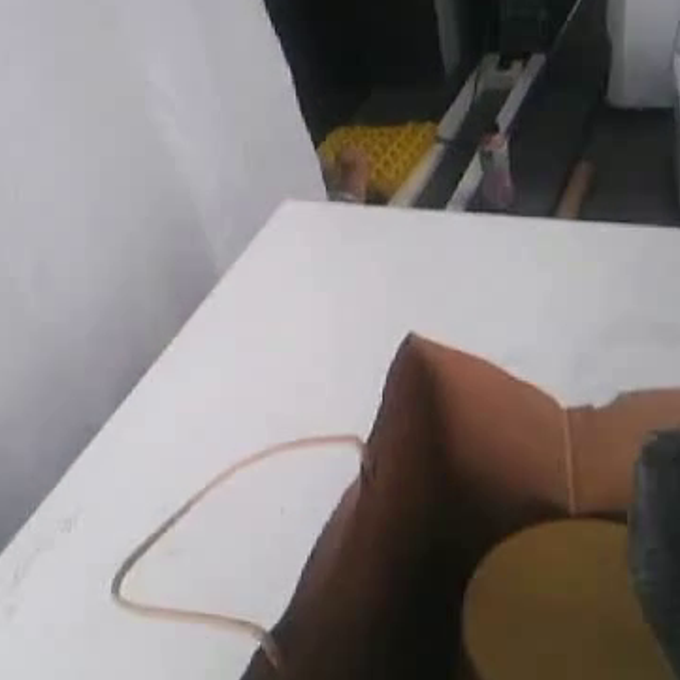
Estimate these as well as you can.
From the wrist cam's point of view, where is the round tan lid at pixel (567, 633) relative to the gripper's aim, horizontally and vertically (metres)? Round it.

0.10 metres to the right and 0.16 metres down

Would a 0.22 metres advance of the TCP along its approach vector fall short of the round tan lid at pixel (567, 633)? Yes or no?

no

